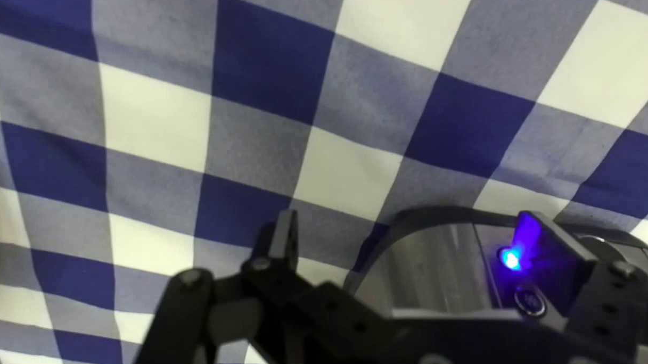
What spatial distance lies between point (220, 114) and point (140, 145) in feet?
0.137

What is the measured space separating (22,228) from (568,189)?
0.284 meters

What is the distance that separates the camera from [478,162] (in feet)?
0.597

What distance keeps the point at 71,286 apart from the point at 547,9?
0.286 metres

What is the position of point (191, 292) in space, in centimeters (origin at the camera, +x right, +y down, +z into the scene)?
(-3.5, 2.9, 10.3)

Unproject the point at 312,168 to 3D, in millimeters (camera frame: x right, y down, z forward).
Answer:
(-6, -6, 186)

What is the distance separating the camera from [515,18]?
14.4 centimetres

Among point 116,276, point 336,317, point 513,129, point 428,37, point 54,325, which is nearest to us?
point 336,317

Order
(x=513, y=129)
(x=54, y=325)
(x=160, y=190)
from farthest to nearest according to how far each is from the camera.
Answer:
(x=54, y=325) → (x=160, y=190) → (x=513, y=129)

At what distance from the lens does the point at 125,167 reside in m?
0.188

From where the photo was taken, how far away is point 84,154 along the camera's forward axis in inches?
7.22

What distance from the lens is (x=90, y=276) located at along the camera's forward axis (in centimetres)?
23.5

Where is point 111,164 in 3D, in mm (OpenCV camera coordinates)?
(-101, -8, 187)

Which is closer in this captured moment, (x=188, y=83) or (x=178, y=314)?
(x=178, y=314)

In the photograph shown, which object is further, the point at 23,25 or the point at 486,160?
the point at 486,160

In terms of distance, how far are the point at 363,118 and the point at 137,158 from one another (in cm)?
10.7

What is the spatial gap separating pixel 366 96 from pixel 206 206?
0.325 ft

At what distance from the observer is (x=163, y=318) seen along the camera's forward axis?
9.4cm

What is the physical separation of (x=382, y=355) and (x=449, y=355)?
1.4 cm

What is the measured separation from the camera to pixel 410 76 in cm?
15.8

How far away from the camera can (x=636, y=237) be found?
20.3 centimetres

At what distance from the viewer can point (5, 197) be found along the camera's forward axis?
0.200 m

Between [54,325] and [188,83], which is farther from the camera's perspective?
[54,325]
